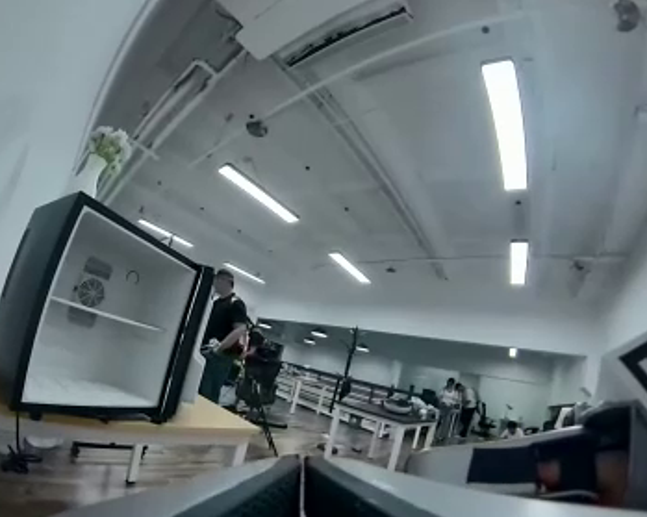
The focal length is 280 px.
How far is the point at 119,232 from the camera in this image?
58.2 centimetres

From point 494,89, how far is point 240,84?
251.5 cm

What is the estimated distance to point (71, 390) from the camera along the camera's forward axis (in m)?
0.490

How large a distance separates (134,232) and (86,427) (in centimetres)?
51.1

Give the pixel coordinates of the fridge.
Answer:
[95,334]

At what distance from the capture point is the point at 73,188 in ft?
2.198

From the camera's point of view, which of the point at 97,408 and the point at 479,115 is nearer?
the point at 97,408

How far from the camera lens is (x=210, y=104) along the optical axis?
10.635 ft

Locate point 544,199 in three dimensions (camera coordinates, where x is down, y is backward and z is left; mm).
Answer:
(-850, -3101, -2748)

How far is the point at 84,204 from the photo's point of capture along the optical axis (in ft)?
1.589

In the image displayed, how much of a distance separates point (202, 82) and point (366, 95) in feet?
5.065

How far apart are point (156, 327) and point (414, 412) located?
3.143m

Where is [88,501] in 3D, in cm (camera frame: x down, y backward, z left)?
(122.2, -82.0, 125.5)

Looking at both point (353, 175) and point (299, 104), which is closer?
point (299, 104)

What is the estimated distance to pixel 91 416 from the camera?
0.468 m

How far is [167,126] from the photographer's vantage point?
2.502m

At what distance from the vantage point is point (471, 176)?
10.805 feet
